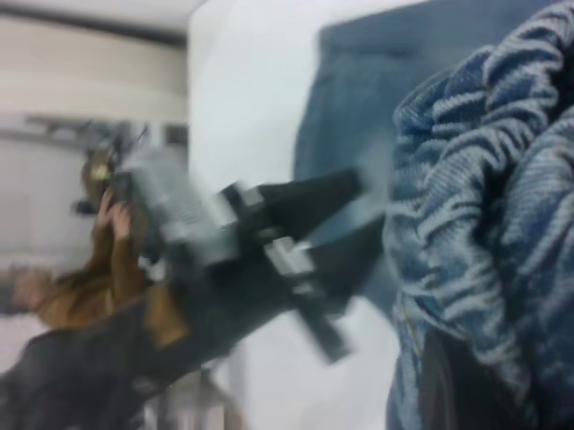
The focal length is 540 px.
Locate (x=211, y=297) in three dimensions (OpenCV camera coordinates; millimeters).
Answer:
(-42, 46, 323)

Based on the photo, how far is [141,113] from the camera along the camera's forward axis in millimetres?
1001

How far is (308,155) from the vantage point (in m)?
0.57

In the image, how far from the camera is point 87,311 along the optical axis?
1835mm

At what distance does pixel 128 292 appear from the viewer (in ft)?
5.92

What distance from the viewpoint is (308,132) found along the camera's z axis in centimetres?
57.3

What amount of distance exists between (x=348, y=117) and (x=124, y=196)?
5.165ft

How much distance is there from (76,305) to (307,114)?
1.53m

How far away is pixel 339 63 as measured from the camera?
51.9cm

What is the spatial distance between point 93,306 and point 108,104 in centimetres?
105.2

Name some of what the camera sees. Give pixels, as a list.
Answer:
- brown sleeve (100, 279)
- bunched waistband (484, 179)

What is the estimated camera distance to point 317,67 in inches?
21.77

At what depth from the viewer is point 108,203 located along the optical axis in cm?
209.4

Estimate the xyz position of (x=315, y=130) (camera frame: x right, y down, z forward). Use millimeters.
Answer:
(34, -92, 560)
